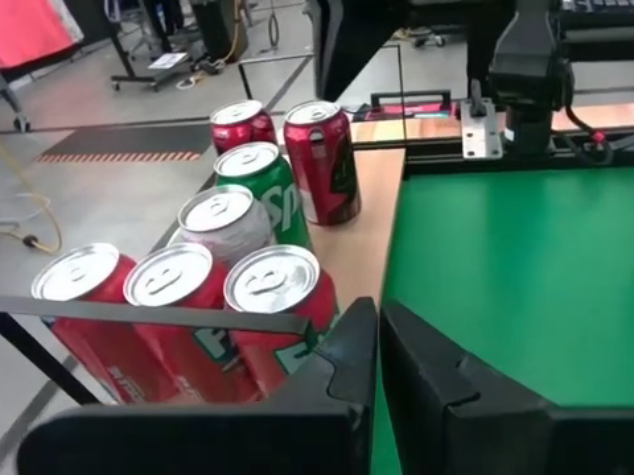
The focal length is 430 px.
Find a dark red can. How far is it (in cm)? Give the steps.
Location: (242, 120)
Endpoints: (212, 130), (272, 120)
Span in the image = sqrt((272 - 212)**2 + (130 - 120)**2) = 61 px
Physical span ~ 6.1 cm
Depth = focal length * physical span / span in the image = 430 * 6.1 / 61 = 43.0 cm
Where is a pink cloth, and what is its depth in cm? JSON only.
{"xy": [15, 25], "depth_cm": 422.5}
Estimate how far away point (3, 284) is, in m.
2.011
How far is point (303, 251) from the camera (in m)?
0.248
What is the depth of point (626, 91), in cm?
243.5
